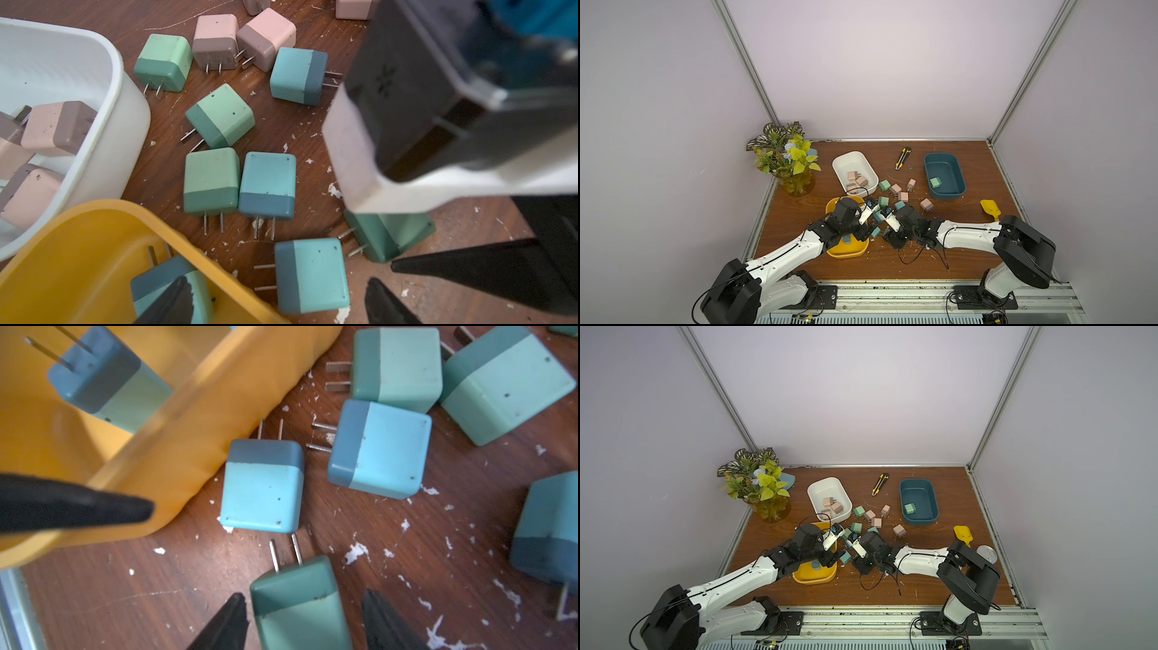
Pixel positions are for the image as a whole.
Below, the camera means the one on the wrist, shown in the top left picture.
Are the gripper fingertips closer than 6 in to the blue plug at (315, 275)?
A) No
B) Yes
B) Yes

